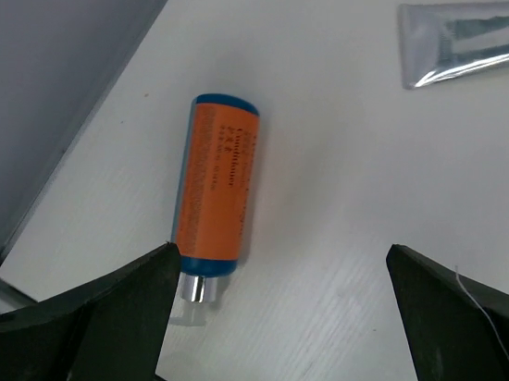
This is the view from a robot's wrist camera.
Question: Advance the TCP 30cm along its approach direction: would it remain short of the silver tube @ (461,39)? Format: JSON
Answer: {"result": false}

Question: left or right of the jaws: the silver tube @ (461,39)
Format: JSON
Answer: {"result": "right"}

